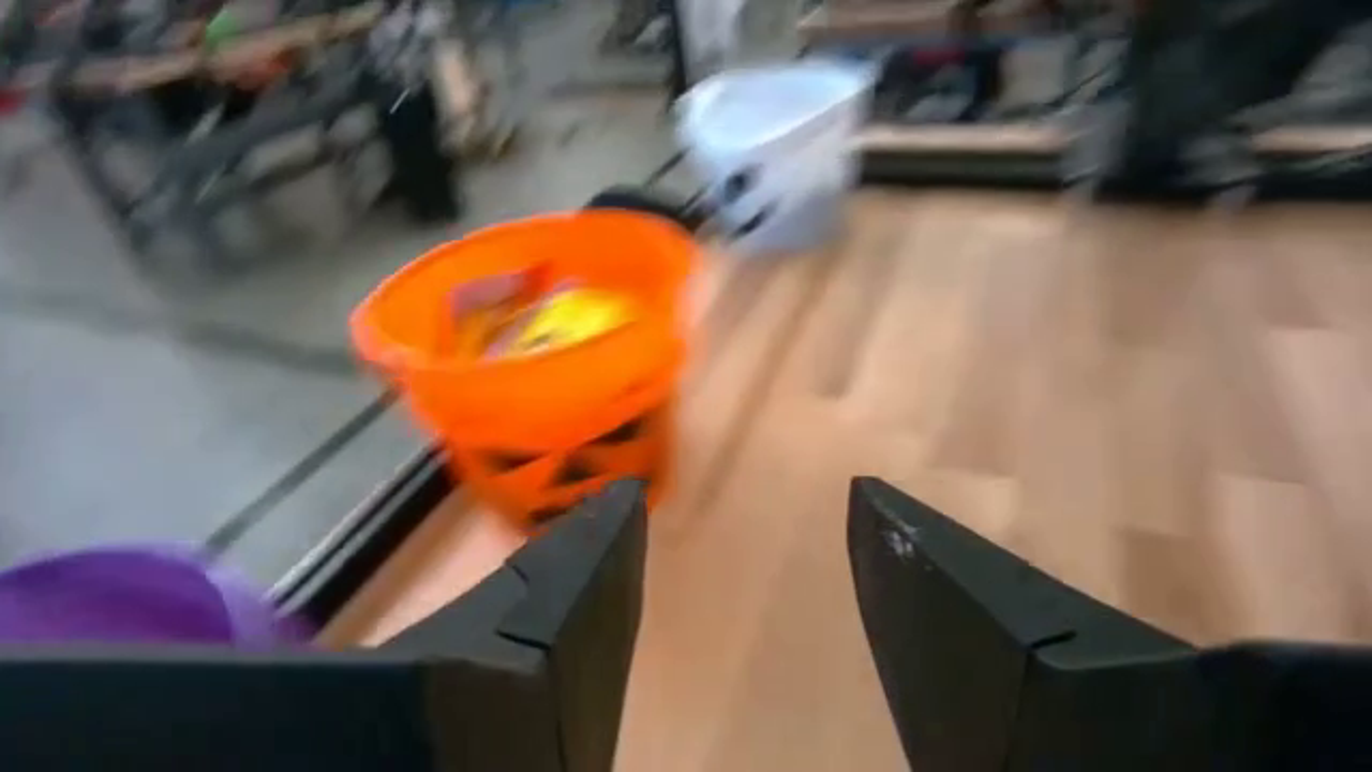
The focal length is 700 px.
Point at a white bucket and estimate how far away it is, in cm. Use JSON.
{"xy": [783, 213], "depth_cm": 53.6}
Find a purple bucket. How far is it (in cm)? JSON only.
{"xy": [125, 592], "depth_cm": 20.3}
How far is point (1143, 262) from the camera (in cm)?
49.1
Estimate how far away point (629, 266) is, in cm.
36.5
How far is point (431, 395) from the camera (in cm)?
27.3
